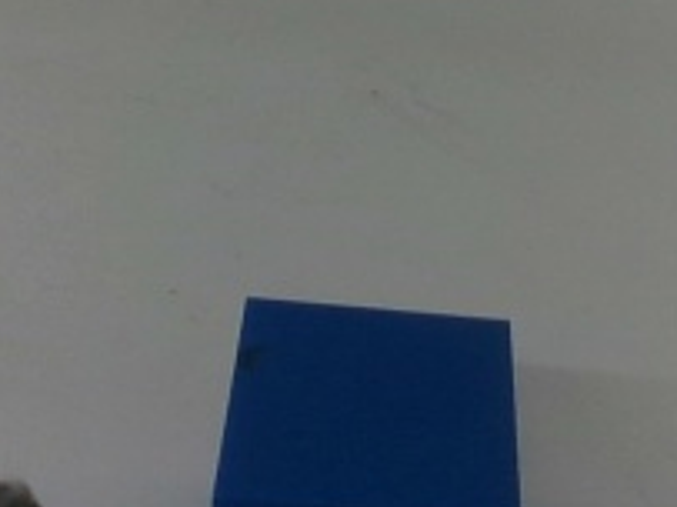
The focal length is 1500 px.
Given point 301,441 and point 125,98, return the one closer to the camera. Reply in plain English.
Should be point 301,441.
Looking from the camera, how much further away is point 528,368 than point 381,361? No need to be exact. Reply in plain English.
83 millimetres more distance.
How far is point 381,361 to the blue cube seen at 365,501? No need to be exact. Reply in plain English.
~33 millimetres
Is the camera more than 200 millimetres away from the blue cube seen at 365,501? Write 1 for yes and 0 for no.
1
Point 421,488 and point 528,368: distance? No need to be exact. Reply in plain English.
It's about 110 millimetres.
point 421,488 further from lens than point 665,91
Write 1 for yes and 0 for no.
0
